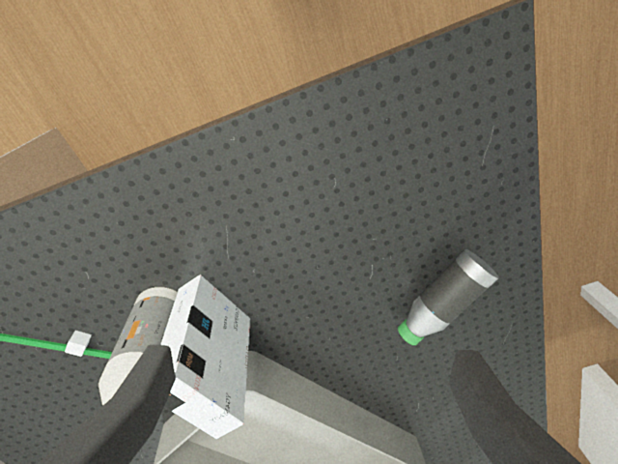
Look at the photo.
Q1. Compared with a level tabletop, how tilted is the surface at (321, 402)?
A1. 90 degrees.

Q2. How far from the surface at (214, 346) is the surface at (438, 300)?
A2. 0.250 m.

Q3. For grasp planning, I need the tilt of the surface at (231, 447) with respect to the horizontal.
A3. 0 degrees.

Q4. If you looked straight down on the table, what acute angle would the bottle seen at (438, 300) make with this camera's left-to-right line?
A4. 56 degrees.

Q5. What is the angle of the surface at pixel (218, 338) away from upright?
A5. 0 degrees.

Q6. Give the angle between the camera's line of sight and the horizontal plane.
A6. 59 degrees.

